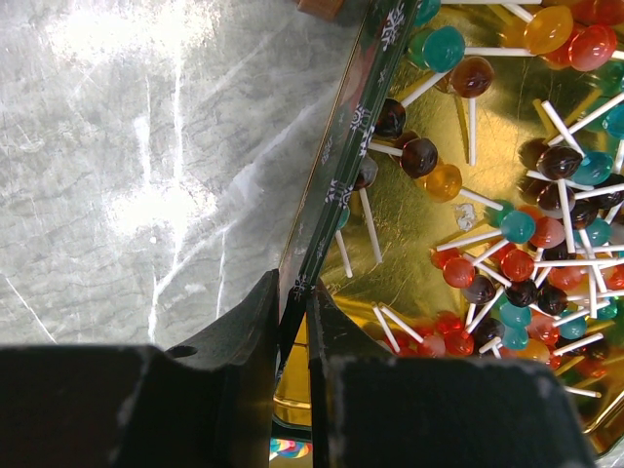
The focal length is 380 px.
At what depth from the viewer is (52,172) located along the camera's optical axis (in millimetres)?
146

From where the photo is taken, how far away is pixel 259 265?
17.5 cm

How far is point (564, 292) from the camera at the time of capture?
18.1 cm

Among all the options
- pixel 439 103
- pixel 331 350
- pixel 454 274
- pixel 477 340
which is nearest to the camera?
pixel 331 350

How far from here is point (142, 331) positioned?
18.4 centimetres

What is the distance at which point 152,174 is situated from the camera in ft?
0.495

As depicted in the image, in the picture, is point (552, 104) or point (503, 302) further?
point (503, 302)

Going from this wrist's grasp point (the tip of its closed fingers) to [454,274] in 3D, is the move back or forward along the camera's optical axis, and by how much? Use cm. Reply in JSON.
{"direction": "forward", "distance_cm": 2.0}

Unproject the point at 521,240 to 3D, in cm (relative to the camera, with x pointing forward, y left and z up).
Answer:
(16.2, -9.0, -0.2)

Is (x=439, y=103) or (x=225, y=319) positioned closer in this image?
(x=225, y=319)

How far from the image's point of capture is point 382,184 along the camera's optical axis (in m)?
0.156

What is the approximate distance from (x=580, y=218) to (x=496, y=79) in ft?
0.233

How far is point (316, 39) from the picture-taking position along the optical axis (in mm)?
136

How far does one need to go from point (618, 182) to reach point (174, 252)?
19.1 cm

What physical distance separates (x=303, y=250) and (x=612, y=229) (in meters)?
0.148

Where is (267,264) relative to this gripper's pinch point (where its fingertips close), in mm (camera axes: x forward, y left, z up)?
(26, 14, 5)

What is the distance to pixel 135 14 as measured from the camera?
0.127 metres

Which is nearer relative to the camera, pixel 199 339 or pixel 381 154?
pixel 199 339

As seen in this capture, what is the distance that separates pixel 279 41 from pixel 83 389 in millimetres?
132

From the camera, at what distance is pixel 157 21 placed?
0.128m

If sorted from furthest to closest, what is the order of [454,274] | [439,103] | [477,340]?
[477,340] > [454,274] > [439,103]

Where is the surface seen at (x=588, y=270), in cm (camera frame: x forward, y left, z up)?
(17.1, -12.6, -1.5)

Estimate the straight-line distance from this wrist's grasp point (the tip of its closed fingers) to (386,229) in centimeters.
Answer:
4.7

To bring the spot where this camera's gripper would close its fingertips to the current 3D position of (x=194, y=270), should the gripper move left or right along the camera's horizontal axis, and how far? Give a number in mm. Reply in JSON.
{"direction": "left", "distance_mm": 47}

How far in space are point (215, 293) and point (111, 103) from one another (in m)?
0.090

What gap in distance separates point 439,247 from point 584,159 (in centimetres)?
6.7

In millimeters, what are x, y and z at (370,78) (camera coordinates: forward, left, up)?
(98, -15, 41)
